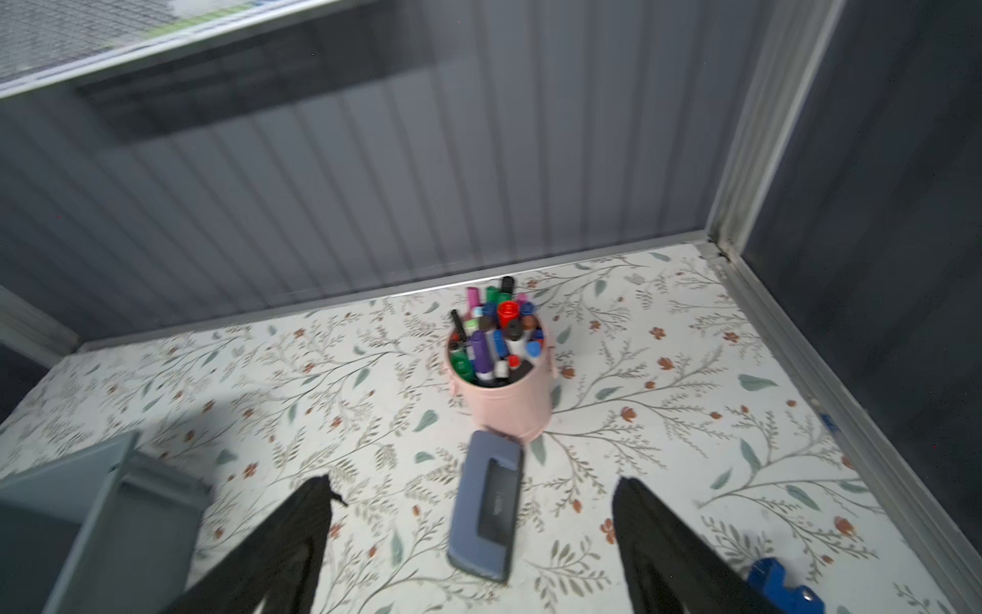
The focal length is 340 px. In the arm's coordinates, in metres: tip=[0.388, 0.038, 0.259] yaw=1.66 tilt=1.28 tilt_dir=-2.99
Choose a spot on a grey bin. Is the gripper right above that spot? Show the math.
Grey bin: pixel (100, 514)
Going straight down, the gripper lands: below the image
Offset right in the image ≈ -0.364 m
Offset up in the image ≈ 0.058 m
Image right, in the arm's axes = (cos(yaw), sin(yaw)) = (cos(1.66), sin(1.66)) = (-0.089, 0.996)
Image up, in the arm's axes = (-sin(yaw), cos(yaw)) = (-0.996, -0.089)
Move = offset right * image right + offset up * image up = -0.364 * (-0.089, 0.996) + 0.058 * (-0.996, -0.089) = (-0.025, -0.368) m
Goal = tip + move = (0.388, 0.038) + (-0.025, -0.368) = (0.363, -0.330) m
Length of the move = sqrt((-0.025)^2 + (-0.368)^2) = 0.369 m
Lined up (within 0.02 m)? 0.369 >= 0.02, so no
